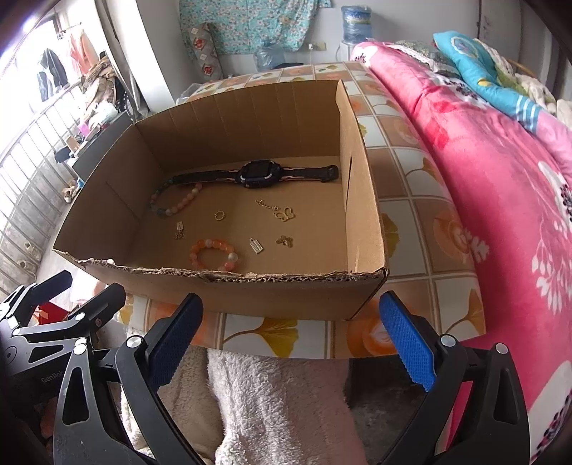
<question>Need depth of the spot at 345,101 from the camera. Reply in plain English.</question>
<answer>In this image, the depth of the spot at 345,101 is roughly 0.166 metres.</answer>
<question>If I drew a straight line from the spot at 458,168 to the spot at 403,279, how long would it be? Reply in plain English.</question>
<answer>The 3D distance between the spot at 458,168 and the spot at 403,279 comes to 0.216 metres.</answer>
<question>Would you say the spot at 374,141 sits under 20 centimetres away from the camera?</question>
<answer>No</answer>
